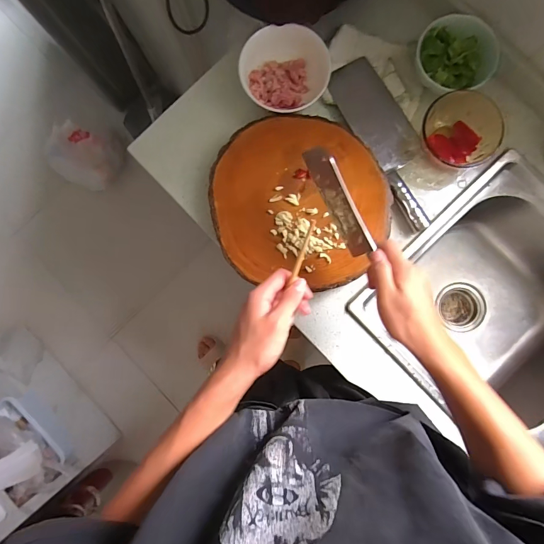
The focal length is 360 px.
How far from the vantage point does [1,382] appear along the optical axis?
1209 mm

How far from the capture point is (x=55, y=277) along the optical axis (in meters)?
1.68

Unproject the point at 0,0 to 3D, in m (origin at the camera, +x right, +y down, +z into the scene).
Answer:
(-1.236, -1.239, 1.634)

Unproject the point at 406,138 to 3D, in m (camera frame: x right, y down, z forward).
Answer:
(0.235, -0.233, 0.626)

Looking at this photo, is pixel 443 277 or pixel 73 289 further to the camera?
pixel 73 289

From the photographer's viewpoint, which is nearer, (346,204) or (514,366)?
(346,204)

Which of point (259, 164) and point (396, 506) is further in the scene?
point (259, 164)

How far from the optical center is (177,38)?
0.97 meters

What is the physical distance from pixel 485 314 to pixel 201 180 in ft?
2.21

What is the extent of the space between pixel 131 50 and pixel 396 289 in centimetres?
107.9

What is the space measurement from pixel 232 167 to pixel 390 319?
1.173 ft

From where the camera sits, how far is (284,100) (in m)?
0.62

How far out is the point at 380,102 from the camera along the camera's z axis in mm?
636

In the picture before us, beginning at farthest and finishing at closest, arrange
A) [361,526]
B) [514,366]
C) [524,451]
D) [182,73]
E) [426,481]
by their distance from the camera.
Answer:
[182,73] → [514,366] → [524,451] → [426,481] → [361,526]

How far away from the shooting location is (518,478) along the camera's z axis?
0.35 m

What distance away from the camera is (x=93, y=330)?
1.74 meters

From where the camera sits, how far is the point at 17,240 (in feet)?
5.24

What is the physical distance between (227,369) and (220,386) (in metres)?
0.02

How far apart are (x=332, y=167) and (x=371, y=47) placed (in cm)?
33.8

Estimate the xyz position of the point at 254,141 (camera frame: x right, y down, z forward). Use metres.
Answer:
(-0.030, -0.218, 0.597)

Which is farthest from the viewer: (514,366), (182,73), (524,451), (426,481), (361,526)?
(182,73)

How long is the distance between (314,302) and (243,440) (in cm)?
28.2

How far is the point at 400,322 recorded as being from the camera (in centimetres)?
40.8
